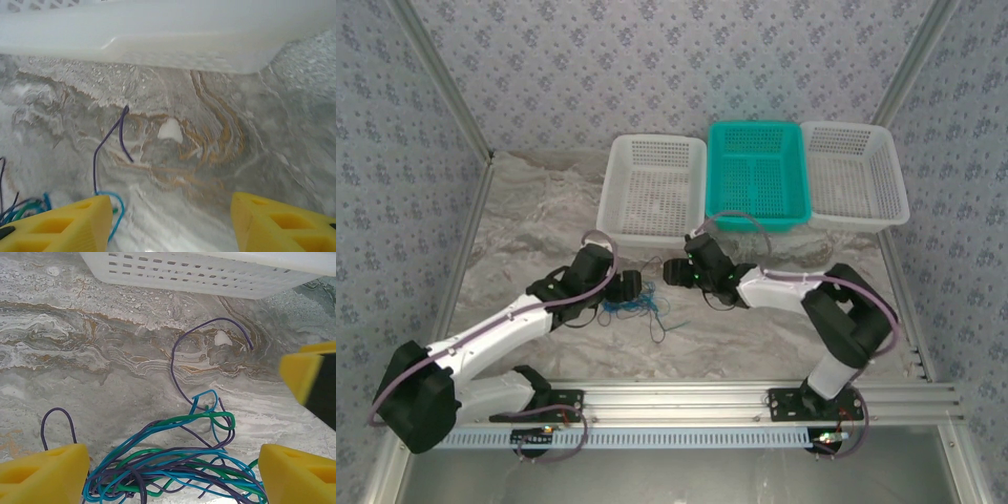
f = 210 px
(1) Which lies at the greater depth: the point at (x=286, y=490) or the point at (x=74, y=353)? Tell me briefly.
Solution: I'd go with the point at (x=74, y=353).
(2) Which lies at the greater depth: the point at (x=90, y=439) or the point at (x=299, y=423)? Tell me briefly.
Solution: I'd go with the point at (x=299, y=423).
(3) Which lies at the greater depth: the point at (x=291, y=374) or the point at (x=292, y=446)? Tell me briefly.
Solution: I'd go with the point at (x=292, y=446).
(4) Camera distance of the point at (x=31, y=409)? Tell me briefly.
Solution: Around 16.4 cm.
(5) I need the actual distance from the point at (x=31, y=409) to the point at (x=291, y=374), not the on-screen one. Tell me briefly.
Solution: It comes to 20.3 cm.
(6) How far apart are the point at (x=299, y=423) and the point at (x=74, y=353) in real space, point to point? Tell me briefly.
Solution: ~24.8 cm
